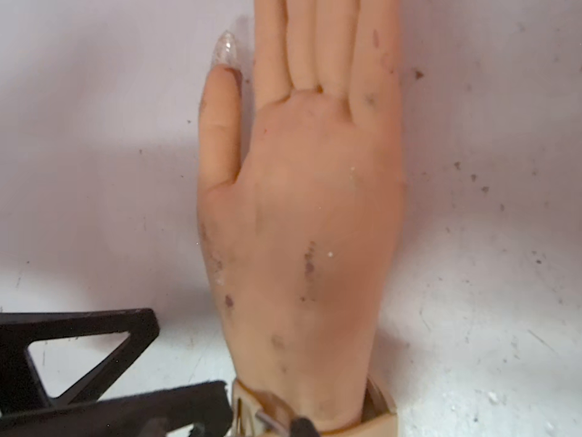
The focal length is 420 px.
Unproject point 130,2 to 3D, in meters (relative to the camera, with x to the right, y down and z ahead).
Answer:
(-0.086, -0.107, 0.208)

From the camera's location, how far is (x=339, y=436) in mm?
139

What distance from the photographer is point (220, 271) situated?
0.510 ft

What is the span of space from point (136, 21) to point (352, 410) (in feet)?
0.64

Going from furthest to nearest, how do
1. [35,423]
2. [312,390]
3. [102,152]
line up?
1. [102,152]
2. [312,390]
3. [35,423]

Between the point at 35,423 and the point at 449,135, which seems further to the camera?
the point at 449,135

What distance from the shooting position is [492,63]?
0.14 meters

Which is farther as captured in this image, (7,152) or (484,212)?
(7,152)

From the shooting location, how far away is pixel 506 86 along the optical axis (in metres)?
0.14

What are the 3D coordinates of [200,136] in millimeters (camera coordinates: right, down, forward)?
(-38, -31, 166)

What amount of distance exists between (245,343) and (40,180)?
0.19m

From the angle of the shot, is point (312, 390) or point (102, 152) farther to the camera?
point (102, 152)

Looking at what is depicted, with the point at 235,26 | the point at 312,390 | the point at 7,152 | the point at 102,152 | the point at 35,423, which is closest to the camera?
the point at 35,423

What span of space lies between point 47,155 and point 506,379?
25.9cm

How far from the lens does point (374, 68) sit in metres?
0.13

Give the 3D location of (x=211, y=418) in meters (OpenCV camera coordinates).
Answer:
(-0.028, 0.064, 0.143)

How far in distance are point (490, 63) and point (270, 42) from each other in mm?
74

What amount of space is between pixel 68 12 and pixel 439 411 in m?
0.27

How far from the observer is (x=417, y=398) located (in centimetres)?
16.2

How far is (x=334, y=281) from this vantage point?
133 mm

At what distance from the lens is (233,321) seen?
0.15 meters

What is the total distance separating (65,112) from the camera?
23.5 cm

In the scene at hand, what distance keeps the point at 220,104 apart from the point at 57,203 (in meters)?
0.15
